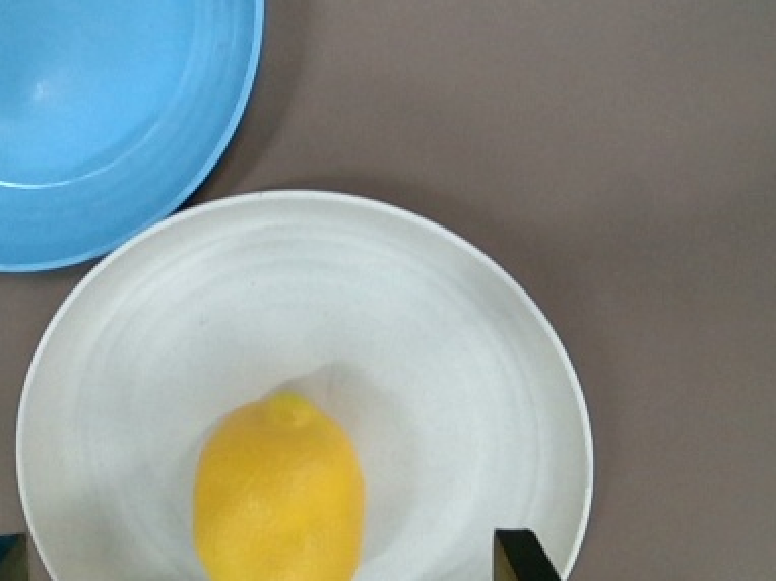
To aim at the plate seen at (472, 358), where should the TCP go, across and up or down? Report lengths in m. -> That's 0.072 metres to the right and 0.006 metres up.
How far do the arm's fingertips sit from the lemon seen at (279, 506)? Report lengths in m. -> It measures 0.102 metres.
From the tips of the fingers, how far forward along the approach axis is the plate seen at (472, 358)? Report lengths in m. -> Approximately 0.135 metres.
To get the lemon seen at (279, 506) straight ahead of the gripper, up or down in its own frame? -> In the gripper's own frame, pointing straight at the lemon seen at (279, 506) requires the gripper to move down.
